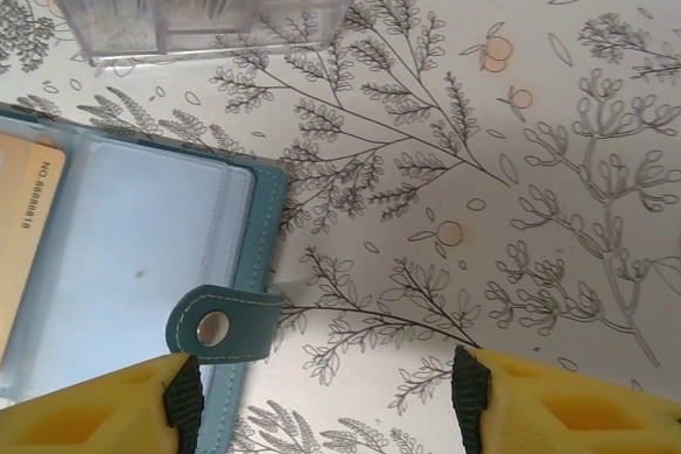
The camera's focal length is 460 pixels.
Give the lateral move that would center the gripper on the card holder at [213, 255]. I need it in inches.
1.5 left

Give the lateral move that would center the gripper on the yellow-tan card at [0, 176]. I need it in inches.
4.6 left

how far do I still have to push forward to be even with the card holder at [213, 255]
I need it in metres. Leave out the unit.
0.065

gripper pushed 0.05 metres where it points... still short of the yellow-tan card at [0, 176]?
yes

